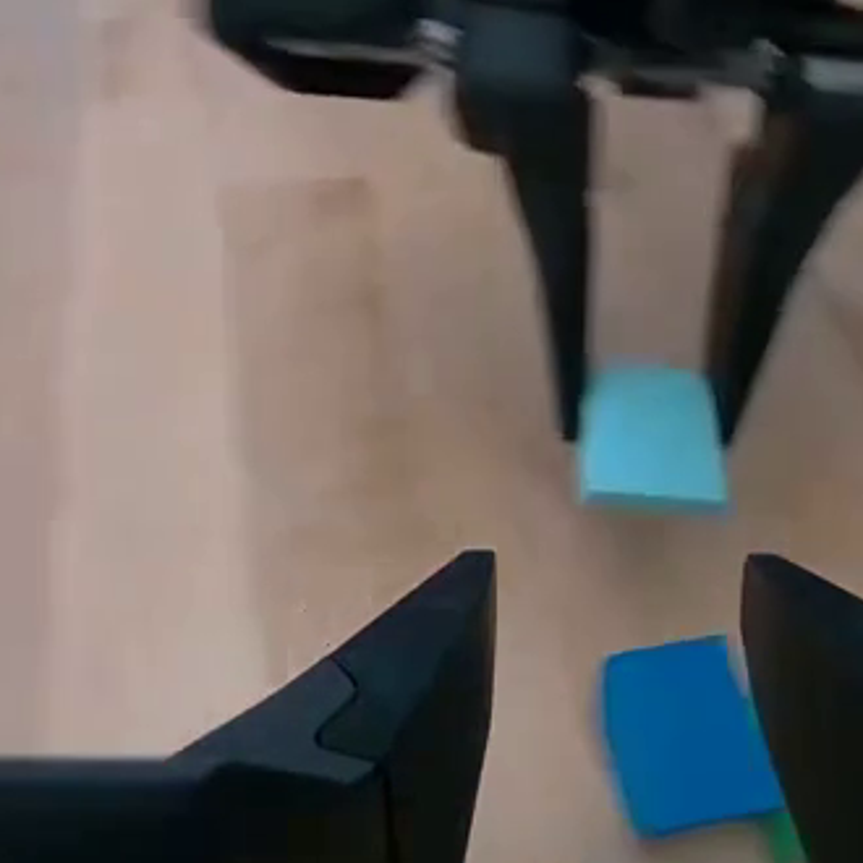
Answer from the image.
please estimate depth for the blue block Answer: 17.9 cm
the held cube, width Answer: 3.0 cm
Estimate the true distance between the held cube at (649,440) and the blue block at (678,736). Answer: 6.3 cm
Estimate the camera's range to the held cube. Answer: 18.0 cm
